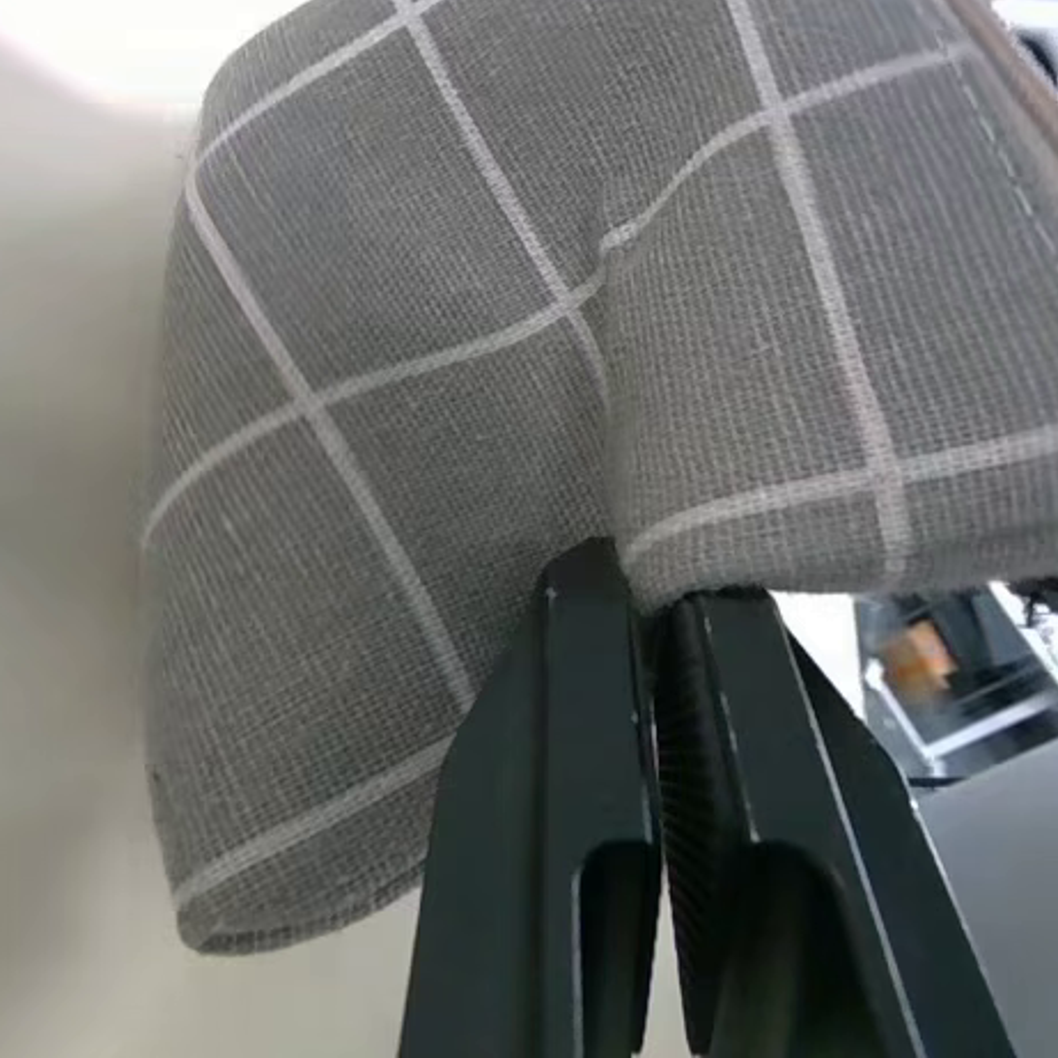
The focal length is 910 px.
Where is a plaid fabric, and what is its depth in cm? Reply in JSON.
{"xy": [691, 260], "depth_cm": 9.0}
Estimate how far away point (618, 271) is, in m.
0.10
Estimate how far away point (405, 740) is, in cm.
8.9
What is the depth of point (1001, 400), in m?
0.07
